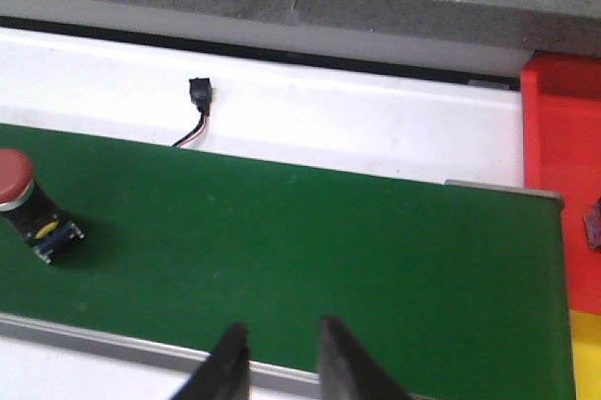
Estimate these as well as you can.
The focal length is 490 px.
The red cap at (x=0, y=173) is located 8.8 inches from the end effector's fingertips.
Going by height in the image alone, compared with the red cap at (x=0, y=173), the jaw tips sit lower.
